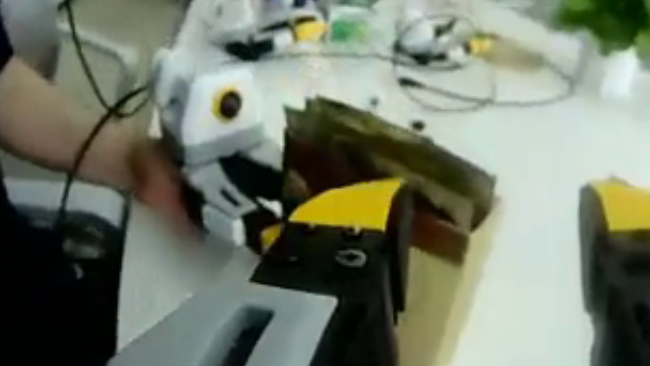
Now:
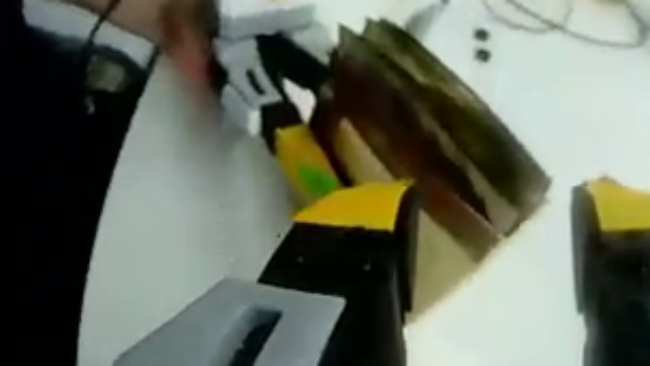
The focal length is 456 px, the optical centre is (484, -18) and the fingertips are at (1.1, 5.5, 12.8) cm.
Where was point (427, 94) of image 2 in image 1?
[374, 142]
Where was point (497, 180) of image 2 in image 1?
[451, 183]
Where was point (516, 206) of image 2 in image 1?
[471, 197]
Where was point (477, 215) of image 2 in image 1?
[446, 223]
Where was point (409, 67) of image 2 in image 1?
[352, 124]
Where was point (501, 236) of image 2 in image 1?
[468, 233]
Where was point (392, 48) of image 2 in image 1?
[333, 113]
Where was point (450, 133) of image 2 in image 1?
[398, 159]
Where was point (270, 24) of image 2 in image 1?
[228, 146]
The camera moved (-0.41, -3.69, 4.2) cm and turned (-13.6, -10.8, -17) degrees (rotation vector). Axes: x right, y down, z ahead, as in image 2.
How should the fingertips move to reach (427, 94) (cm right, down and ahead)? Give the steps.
Same point in image 1: (374, 142)
Lens distortion: small
With the camera's turn undone = (374, 142) rotated by (13.6, 10.8, 17) degrees = (441, 2)
Parallax in y = 2 - 94 = -92 px
Pixels from centre = 2 - (-18) = 20 px
Depth = (focal length × move down - pixels from centre × move ahead) / parallax = (456 × (-3.69) - 20 × 4.2) / (-92) = (-1682.64 - 84) / (-92) = -1766.64 / (-92) = 19.2 cm
Right of the camera ≈ -2.5 cm
Down from the camera ≈ 4.8 cm
Offset = (right, down, depth) - fingertips = (-2.5, 4.8, 19.2) - (1.1, 5.5, 12.8) = (-3.6, -0.7, 6.4) cm
Between the fingers? no
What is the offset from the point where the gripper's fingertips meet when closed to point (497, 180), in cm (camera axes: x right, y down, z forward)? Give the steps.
Same point in image 1: (451, 183)
Lens distortion: large, but it has little effect on this depth
With the camera's turn undone = (451, 183) rotated by (13.6, 10.8, 17) degrees = (498, 60)
Parallax in y = 60 - 180 = -120 px
Pixels from centre = 60 - (-18) = 78 px
Depth = (focal length × move down - pixels from centre × move ahead) / parallax = (456 × (-3.69) - 78 × 4.2) / (-120) = (-1682.64 - 327.6) / (-120) = -2010.24 / (-120) = 16.8 cm
Right of the camera ≈ 0.5 cm
Down from the camera ≈ 7.8 cm
Offset = (right, down, depth) - fingertips = (0.5, 7.8, 16.8) - (1.1, 5.5, 12.8) = (-0.6, 2.3, 4.0) cm
Between the fingers? no
